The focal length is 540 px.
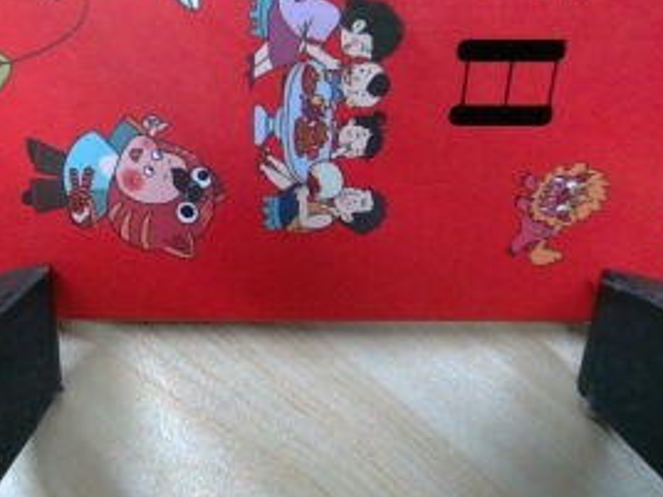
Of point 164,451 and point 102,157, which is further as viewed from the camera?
point 164,451

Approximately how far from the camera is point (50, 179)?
0.264 feet

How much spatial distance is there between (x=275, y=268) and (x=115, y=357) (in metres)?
0.04

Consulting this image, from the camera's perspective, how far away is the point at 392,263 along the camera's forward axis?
0.297 ft

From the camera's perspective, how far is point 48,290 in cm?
8.2

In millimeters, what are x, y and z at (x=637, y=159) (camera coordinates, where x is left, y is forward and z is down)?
(-46, 88, -14)

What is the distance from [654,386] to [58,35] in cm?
9.9

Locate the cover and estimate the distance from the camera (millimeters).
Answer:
(298, 132), 81 millimeters

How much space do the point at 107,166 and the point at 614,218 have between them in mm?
80

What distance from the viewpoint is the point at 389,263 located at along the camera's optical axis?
0.09 meters

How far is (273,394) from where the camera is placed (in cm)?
11.6

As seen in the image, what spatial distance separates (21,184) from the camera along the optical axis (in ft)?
0.26

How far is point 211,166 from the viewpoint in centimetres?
8.2

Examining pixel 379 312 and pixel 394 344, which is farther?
pixel 394 344

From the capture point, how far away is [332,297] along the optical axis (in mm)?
92

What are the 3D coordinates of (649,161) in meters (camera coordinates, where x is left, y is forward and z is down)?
(-0.048, 0.088, -0.013)
